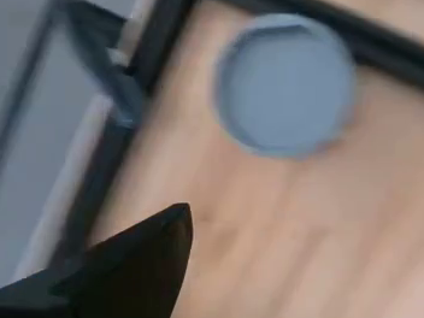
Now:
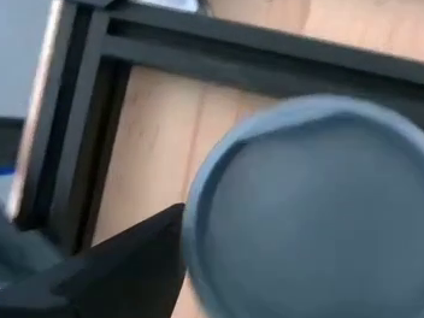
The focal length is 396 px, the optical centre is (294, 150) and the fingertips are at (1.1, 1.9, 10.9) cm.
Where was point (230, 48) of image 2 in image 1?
out of view
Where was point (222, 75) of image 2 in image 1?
[254, 8]
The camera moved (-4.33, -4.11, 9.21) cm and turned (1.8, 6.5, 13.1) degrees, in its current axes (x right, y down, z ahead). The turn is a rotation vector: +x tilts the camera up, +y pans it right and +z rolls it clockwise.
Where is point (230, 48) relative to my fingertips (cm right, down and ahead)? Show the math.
Match in image 1: out of view, so can't triangulate
Depth by eye ≈ 14.9 cm
Right of the camera = (x − centre x) × depth ÷ focal length = (230 − 294) × 14.9 ÷ 396 = -2.4 cm
Down from the camera = (y − centre y) × depth ÷ focal length = (48 − 150) × 14.9 ÷ 396 = -3.8 cm
Offset = (right, down, depth) − fingertips = (-2.4, -3.8, 14.9) − (1.1, 1.9, 10.9) = (-3.5, -5.7, 4.0) cm
Between the fingers? no
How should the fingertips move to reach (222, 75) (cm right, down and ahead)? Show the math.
Match in image 1: (254, 8)
Lens distortion: small
Corrected for the turn = (254, 8) rotated by (-1.8, -6.5, -13.1) degrees = (179, 37)
Disparity in x = 179 − 222 = -43 px
Pixels from centre = 179 − 294 = -115 px
Depth = (focal length × move right − pixels from centre × move ahead) ÷ disparity = (396 × (-4.33) − (-115) × 9.21) ÷ (-43) = (-1714.68 − (-1059.15)) ÷ (-43) = -655.53 ÷ (-43) = 15.2 cm
Right of the camera = (x − centre x) × depth ÷ focal length = (222 − 294) × 15.2 ÷ 396 = -2.8 cm
Down from the camera = (y − centre y) × depth ÷ focal length = (75 − 150) × 15.2 ÷ 396 = -2.9 cm
Offset = (right, down, depth) − fingertips = (-2.8, -2.9, 15.2) − (1.1, 1.9, 10.9) = (-3.9, -4.8, 4.3) cm
Between the fingers? no
